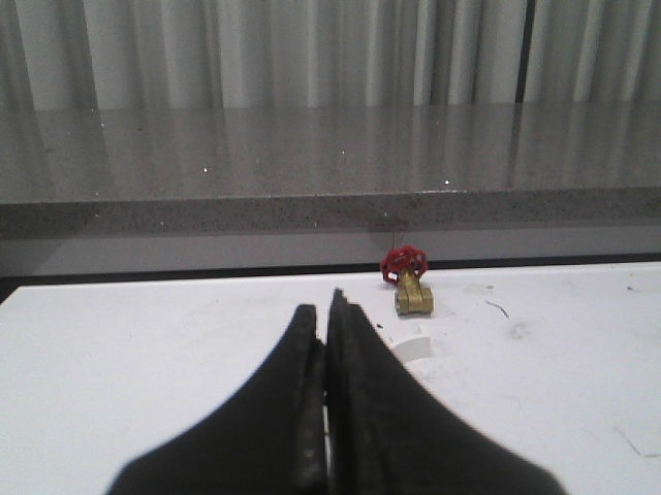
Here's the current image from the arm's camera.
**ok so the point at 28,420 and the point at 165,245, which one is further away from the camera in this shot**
The point at 165,245

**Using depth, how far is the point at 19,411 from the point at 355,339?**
0.385 m

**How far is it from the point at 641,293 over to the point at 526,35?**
0.777 m

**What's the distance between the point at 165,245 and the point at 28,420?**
0.235 m

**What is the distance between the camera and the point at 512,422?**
0.368 m

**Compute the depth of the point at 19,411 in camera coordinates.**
0.381 m

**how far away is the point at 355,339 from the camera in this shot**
0.102 m

